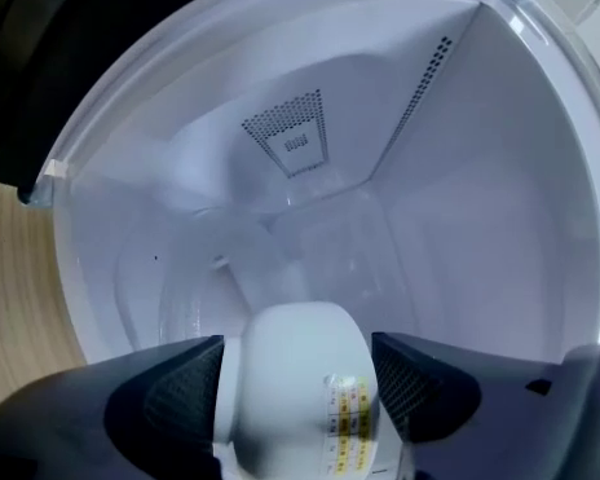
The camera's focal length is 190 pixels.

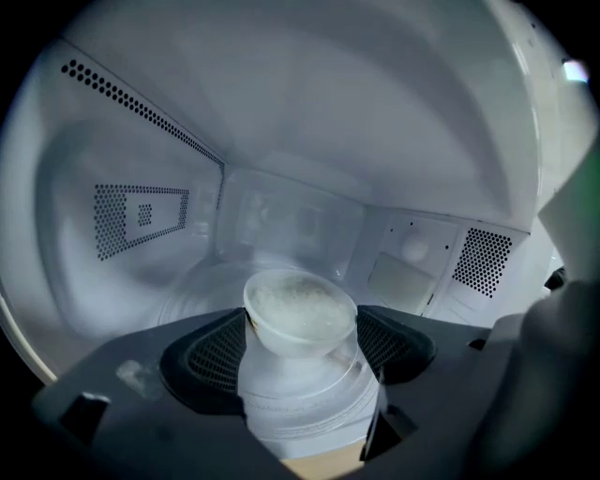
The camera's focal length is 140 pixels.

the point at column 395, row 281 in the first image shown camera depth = 274 mm
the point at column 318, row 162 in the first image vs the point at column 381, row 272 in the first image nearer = the point at column 318, row 162 in the first image
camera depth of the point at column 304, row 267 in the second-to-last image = 293 mm
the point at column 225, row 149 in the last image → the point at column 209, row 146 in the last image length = 24 mm
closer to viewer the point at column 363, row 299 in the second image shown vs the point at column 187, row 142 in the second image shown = the point at column 187, row 142 in the second image shown
